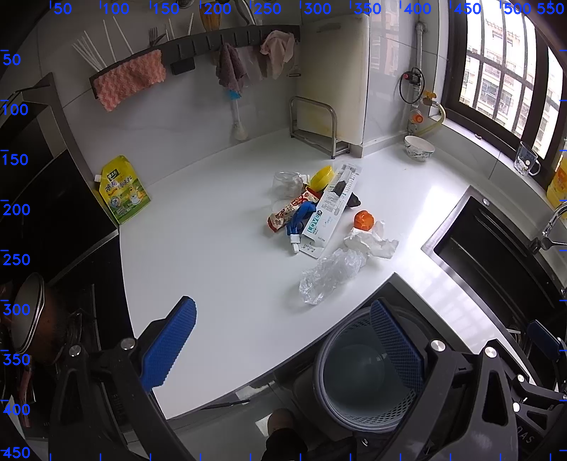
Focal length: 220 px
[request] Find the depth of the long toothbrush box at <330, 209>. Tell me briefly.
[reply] 42.5 centimetres.
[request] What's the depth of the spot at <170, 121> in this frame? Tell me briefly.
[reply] Roughly 48.3 centimetres.
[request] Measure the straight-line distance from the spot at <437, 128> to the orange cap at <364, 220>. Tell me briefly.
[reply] Roughly 58.4 centimetres in a straight line.
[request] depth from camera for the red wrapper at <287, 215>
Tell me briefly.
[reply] Looks like 42.8 centimetres.
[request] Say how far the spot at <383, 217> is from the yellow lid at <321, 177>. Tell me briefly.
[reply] The distance is about 17.0 centimetres.
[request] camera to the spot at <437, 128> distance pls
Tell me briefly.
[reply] Looks like 58.5 centimetres.
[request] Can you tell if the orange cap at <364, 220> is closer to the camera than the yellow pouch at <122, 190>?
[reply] yep
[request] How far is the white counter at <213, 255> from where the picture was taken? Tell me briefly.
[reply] Its depth is about 42.2 centimetres.
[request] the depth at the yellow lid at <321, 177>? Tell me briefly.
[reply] Depth: 45.0 centimetres.
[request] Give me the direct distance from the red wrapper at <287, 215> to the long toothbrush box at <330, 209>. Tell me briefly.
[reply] Close to 8.6 centimetres.
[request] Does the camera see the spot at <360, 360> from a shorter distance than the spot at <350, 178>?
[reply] nope
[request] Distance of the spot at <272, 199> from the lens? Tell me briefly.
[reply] Depth: 51.9 centimetres.
